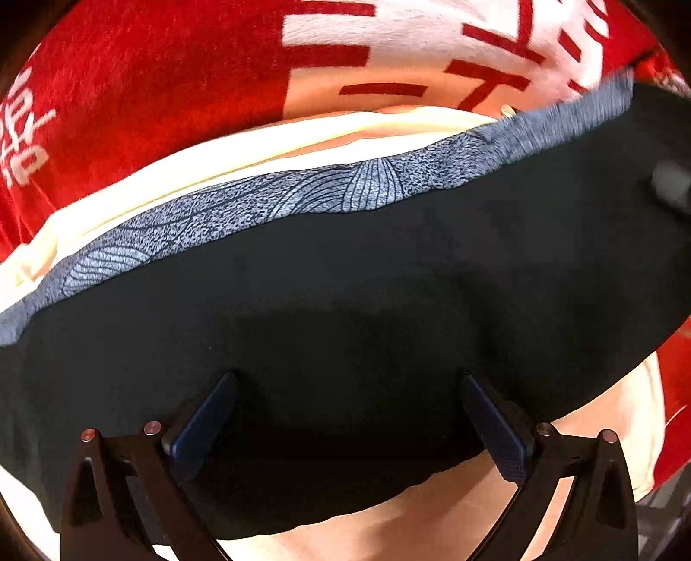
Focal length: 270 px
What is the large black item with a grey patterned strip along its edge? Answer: A piece of black cloth
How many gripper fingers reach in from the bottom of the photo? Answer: There are two gripper fingers.
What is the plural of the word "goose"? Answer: Geese
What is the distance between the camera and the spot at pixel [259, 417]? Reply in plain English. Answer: The camera is 0.110 metres from the spot at pixel [259, 417].
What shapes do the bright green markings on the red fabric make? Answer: The markings are whitish, not green.
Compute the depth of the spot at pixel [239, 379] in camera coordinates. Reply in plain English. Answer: That's 0.115 metres.
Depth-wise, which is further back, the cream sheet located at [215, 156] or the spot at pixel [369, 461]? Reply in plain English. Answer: The cream sheet located at [215, 156] is the farther one.
